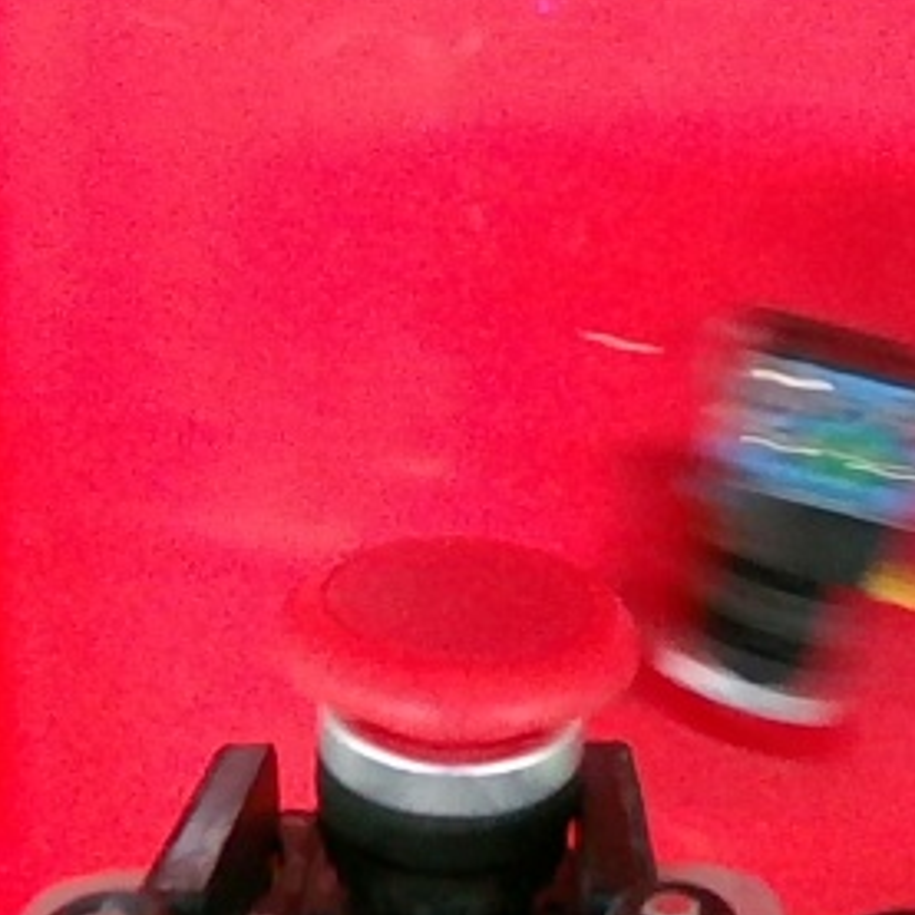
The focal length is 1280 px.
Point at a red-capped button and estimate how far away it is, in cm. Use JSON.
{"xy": [434, 639], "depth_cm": 13.9}
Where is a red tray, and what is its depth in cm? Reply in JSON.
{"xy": [322, 18], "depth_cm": 21.6}
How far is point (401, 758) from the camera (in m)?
0.13
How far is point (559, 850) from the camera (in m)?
0.14
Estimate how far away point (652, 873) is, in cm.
12.8
